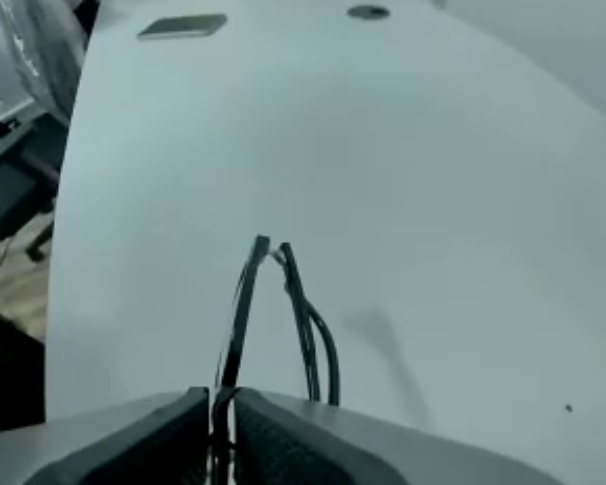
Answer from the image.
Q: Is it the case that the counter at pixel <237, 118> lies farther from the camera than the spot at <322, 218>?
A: yes
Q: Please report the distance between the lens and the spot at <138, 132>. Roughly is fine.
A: 314 millimeters
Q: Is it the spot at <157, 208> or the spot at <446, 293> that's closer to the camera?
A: the spot at <446, 293>
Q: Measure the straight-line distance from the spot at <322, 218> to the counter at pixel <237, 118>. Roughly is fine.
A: 157 millimeters
